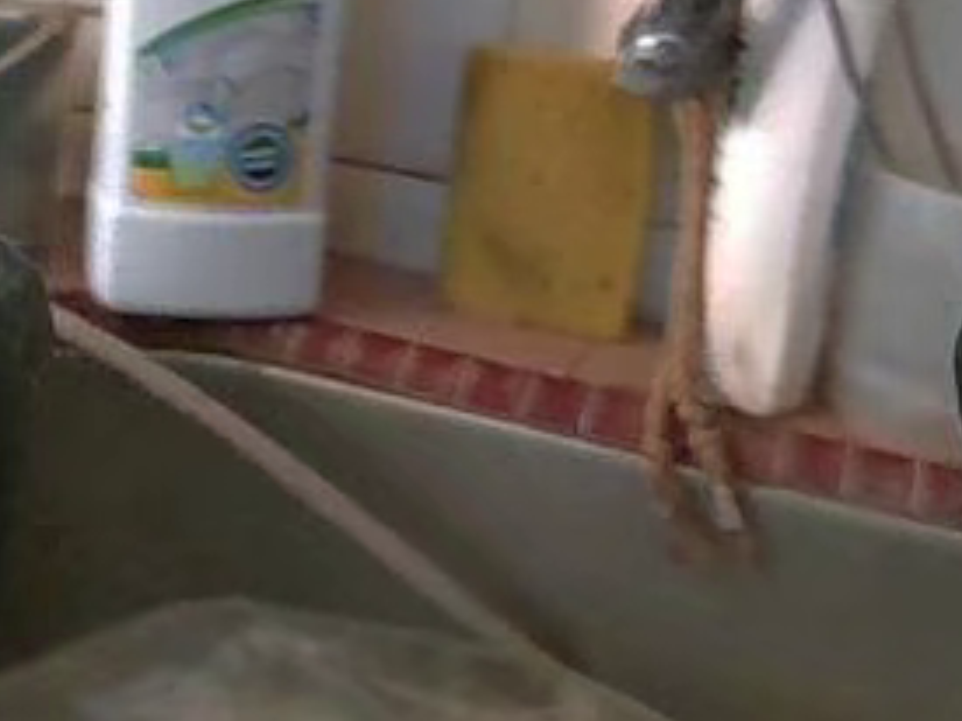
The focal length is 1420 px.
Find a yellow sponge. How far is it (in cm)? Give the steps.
Pixel: (561, 148)
Edges: (536, 324), (568, 56)
Span in pixels = √((568 - 536)² + (324 - 56)²) = 270 px
True span ≈ 8.7 cm
Depth = focal length · true span / span in pixels = 1420 · 8.7 / 270 = 45.8 cm
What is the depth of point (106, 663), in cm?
38.1
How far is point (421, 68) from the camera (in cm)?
48.7
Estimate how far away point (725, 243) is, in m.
0.408
